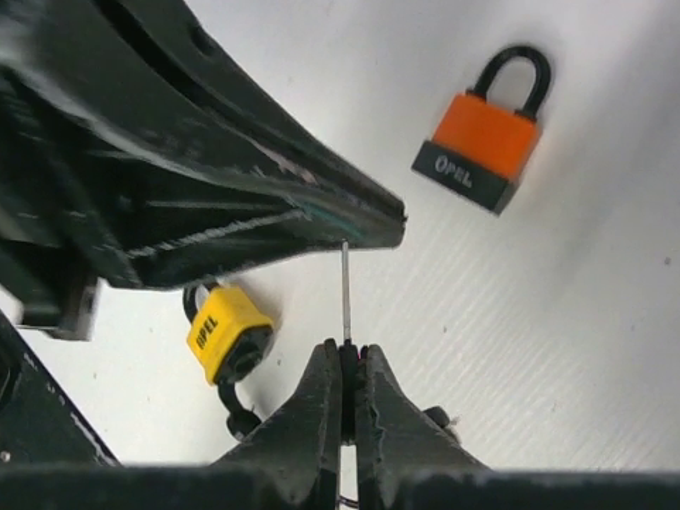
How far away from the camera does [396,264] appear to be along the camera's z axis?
0.311 meters

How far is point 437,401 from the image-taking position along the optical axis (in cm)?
29.7

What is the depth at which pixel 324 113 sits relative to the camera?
0.336m

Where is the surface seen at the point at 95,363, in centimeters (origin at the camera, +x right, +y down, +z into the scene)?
(-17.3, 7.7, 43.4)

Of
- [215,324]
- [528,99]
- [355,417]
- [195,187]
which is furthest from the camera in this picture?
[215,324]

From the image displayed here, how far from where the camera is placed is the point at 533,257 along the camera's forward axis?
0.275 metres

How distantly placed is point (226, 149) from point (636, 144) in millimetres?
190

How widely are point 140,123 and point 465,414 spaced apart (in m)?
0.221

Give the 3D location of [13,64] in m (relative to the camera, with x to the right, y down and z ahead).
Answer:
(-0.050, -0.029, 0.096)

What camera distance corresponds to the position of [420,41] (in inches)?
12.10

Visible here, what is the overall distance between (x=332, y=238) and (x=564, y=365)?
0.469ft

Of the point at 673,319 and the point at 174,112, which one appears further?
the point at 673,319

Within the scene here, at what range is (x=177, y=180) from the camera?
15.4 cm

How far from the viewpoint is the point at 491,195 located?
266 mm

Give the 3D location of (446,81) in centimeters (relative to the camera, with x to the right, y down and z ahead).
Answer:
(5.2, -8.4, 30.0)

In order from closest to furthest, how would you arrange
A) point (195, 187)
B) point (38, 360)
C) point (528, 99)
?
point (195, 187) → point (528, 99) → point (38, 360)

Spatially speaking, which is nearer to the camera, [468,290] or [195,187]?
[195,187]

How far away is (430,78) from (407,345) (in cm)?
13.3

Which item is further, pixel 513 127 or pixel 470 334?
pixel 470 334

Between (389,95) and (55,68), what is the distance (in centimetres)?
23.2

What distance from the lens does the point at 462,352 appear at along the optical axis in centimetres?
29.2

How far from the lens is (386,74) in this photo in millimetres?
317

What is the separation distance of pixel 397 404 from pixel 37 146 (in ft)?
0.266
